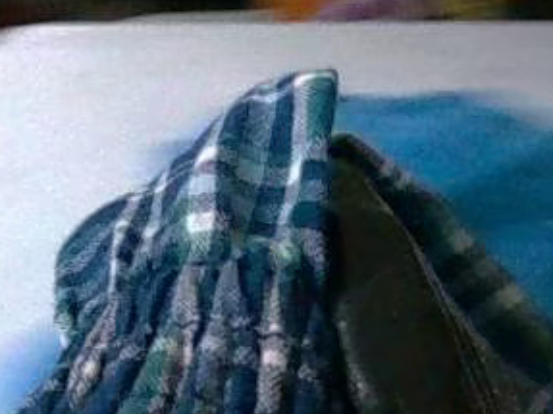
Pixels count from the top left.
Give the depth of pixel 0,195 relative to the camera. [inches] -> Close to 17.6in.
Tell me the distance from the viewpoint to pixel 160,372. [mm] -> I'd say 66mm.
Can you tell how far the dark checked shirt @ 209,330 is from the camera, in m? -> About 0.068m from the camera.
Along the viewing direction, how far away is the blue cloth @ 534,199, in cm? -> Close to 32.0cm.
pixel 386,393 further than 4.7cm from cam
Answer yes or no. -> yes
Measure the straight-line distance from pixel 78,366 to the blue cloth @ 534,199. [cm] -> Around 27.8cm.
